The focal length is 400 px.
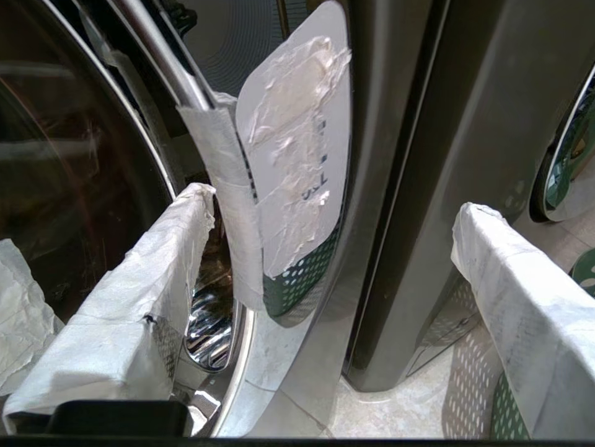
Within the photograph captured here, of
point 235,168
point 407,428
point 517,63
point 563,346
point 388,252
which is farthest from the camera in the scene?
point 407,428

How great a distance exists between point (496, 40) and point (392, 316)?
0.914ft

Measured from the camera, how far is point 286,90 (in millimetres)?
121

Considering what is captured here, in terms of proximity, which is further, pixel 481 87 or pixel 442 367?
pixel 442 367

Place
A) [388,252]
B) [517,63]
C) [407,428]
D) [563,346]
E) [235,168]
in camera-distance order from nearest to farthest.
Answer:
[563,346] < [235,168] < [517,63] < [388,252] < [407,428]

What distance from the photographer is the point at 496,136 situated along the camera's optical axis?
0.251m

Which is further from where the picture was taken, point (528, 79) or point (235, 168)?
point (528, 79)

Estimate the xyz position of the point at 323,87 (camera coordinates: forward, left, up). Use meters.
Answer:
(0.135, -0.009, 0.045)

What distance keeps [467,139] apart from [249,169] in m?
0.171

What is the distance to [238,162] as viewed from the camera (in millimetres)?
119

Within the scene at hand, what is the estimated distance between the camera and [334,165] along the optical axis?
0.164m

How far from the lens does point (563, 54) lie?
0.727 ft

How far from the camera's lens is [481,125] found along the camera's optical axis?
23.9cm

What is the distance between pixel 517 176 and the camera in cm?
30.1

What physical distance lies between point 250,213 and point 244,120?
0.111 feet

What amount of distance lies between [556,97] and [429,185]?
9.1 centimetres

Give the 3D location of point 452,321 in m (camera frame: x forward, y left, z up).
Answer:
(0.530, -0.202, -0.128)

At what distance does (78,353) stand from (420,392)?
669mm

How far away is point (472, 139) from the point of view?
24.5cm

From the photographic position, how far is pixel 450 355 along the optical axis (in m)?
0.673

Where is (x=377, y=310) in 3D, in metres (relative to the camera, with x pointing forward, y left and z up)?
(0.396, -0.078, -0.084)
